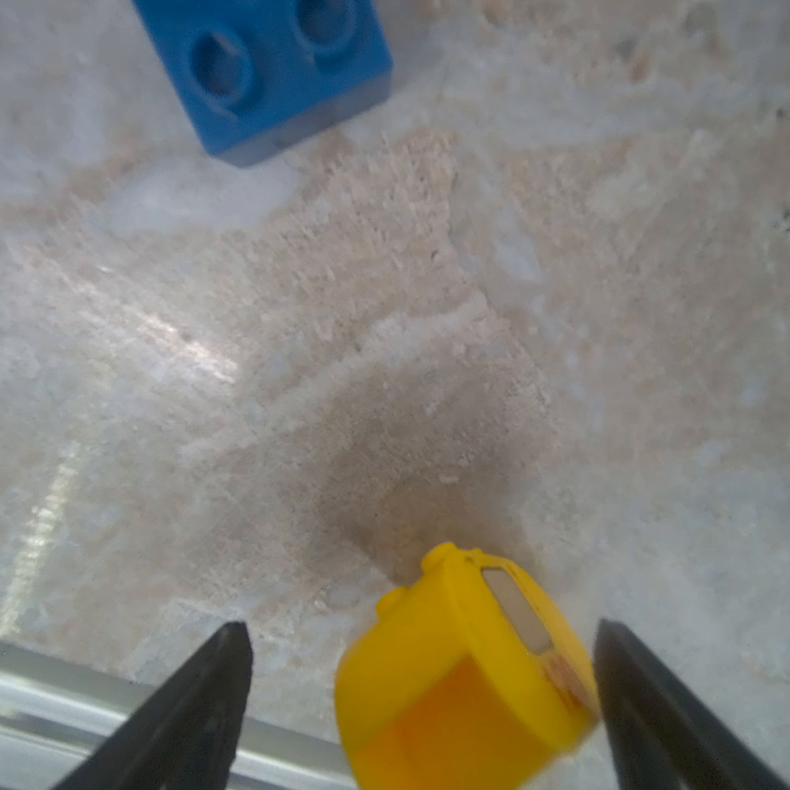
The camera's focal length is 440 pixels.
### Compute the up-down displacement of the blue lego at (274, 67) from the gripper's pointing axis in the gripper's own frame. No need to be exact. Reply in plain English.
According to the wrist camera, the blue lego at (274, 67) sits relative to the claw's center line at 0.10 m up.

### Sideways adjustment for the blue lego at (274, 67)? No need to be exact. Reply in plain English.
The TCP must translate sideways to align with the blue lego at (274, 67), by 0.02 m to the left.

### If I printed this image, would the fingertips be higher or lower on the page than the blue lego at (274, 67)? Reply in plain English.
In the image, the fingertips appear lower than the blue lego at (274, 67).

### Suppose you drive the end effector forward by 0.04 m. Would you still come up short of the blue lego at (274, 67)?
Nope

